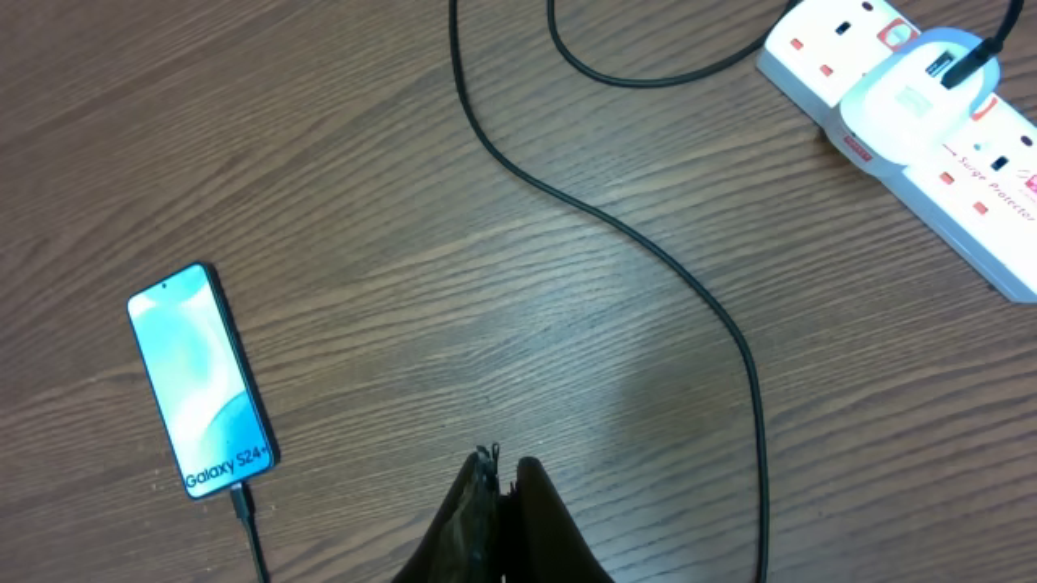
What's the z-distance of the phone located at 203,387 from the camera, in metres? 0.376
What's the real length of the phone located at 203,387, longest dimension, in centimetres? 15.8
